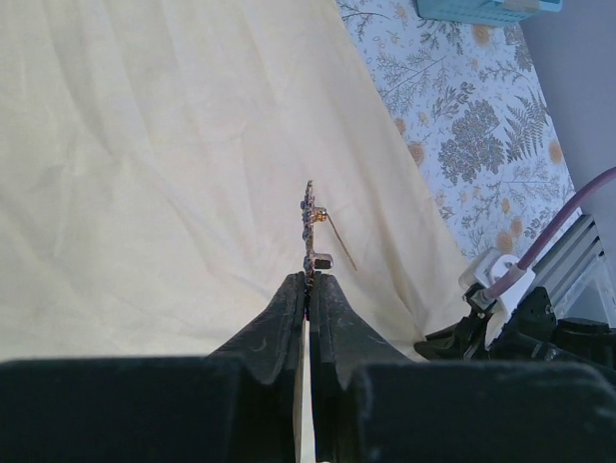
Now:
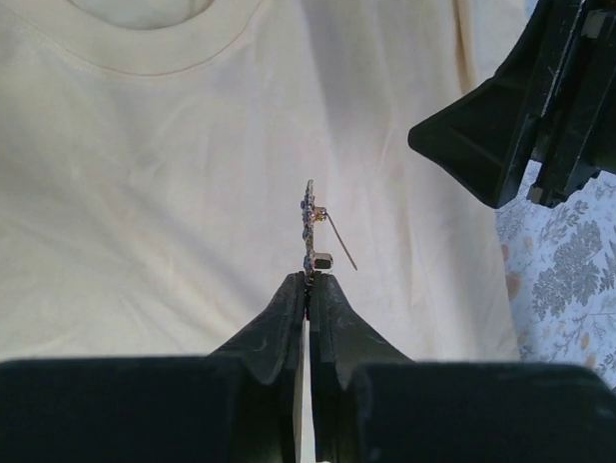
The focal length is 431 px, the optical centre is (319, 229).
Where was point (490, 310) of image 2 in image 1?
[399, 173]
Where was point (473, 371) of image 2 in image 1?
on the gripper
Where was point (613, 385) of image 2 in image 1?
[546, 248]
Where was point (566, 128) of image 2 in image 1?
moved
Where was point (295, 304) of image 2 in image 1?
on the gripper
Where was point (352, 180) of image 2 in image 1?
[241, 63]
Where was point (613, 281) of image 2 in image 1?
[520, 153]
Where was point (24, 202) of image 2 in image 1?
out of view
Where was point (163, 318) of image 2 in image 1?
[99, 170]
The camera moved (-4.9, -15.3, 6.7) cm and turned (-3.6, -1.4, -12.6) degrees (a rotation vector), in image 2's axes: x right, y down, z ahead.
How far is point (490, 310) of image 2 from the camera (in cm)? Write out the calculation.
Same point in image 1: (399, 173)
Lens distortion: small
Without the rotation = (399, 173) rotated by (3.6, 1.4, 12.6) degrees = (424, 165)
Disparity in y = 165 − 310 = -145 px
Pixels from centre = 165 − 229 = -64 px
Depth = (focal length × move down − pixels from centre × move ahead) ÷ disparity = (431 × (-15.3) − (-64) × 6.7) ÷ (-145) = (-6594.3 − (-428.8)) ÷ (-145) = -6165.5 ÷ (-145) = 42.5 cm
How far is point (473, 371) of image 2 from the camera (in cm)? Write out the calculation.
Same point in image 1: it moves with the camera, so can't triangulate
Depth ≈ 3.3 cm
